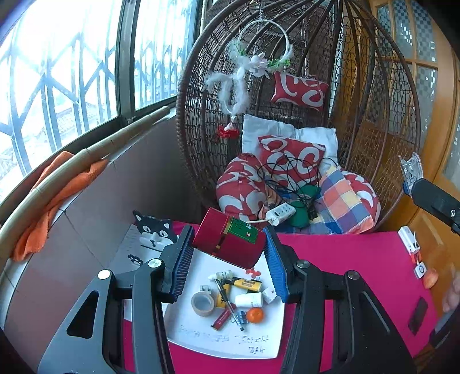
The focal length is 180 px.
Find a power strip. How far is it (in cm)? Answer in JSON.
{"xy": [280, 214], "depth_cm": 57.8}
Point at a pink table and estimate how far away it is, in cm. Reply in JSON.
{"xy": [345, 259], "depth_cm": 45.7}
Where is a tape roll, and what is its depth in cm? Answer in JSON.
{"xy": [203, 303], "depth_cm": 31.8}
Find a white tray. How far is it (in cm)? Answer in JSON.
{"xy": [201, 337], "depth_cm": 28.3}
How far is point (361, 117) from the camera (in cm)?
73.7
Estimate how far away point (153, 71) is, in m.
0.790
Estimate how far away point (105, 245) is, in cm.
36.3
